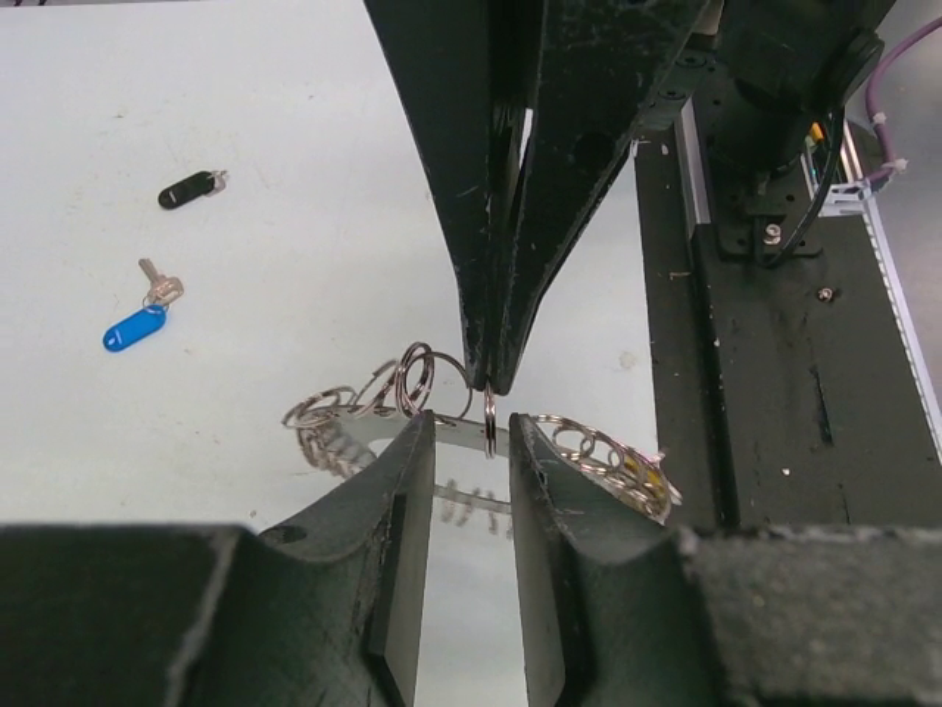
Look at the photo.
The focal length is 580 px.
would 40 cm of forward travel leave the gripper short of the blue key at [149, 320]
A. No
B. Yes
A
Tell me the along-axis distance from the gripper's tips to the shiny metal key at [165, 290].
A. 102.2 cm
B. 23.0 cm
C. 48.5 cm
B
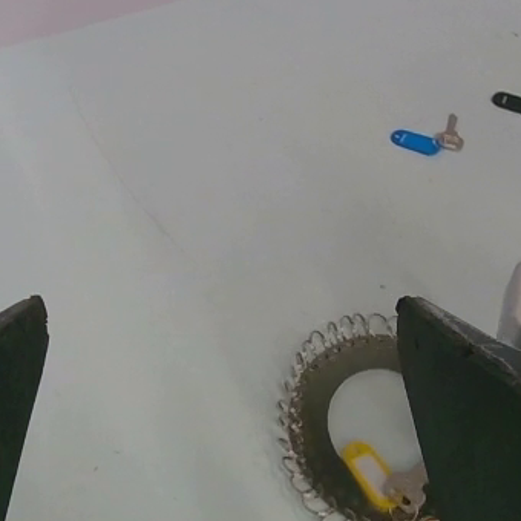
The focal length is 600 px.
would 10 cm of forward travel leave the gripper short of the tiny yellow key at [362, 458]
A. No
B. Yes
A
